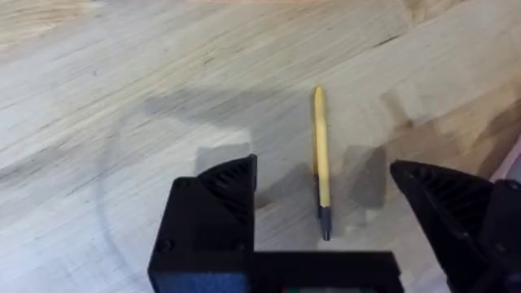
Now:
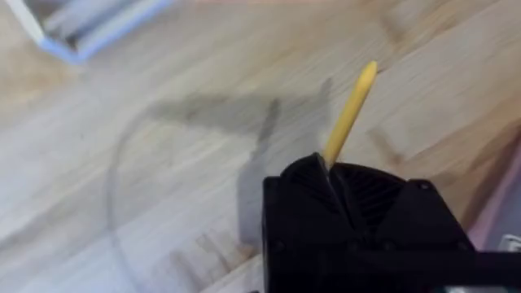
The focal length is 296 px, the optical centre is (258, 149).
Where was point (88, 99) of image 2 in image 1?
[105, 36]
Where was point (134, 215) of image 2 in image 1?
[141, 157]
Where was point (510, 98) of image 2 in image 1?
out of view
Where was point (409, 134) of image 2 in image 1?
[420, 101]
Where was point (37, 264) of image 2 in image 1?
[37, 198]
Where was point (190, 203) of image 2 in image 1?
[199, 150]
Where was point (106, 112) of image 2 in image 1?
[121, 51]
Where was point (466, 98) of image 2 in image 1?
[478, 70]
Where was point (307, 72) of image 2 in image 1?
[325, 30]
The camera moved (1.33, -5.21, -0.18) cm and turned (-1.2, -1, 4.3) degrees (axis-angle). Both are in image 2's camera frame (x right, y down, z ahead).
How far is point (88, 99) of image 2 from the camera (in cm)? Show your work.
Match in image 1: (105, 36)
Lens distortion: small
Without the rotation = (105, 36) rotated by (1.2, 1, -4.3) degrees = (102, 42)
Shift in y = 42 - 99 = -57 px
Pixels from centre = 42 - 149 = -107 px
Depth = (focal length * move down - pixels from centre * move ahead) / shift = (296 * (-5.21) - (-107) * (-0.18)) / (-57) = (-1542.16 - 19.26) / (-57) = -1561.42 / (-57) = 27.4 cm
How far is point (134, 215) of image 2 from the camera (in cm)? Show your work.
Match in image 1: (141, 157)
Lens distortion: small
Without the rotation = (141, 157) rotated by (1.2, 1, -4.3) degrees = (148, 159)
Shift in y = 159 - 215 = -56 px
Pixels from centre = 159 - 149 = 10 px
Depth = (focal length * move down - pixels from centre * move ahead) / shift = (296 * (-5.21) - 10 * (-0.18)) / (-56) = (-1542.16 - (-1.8)) / (-56) = -1540.36 / (-56) = 27.5 cm
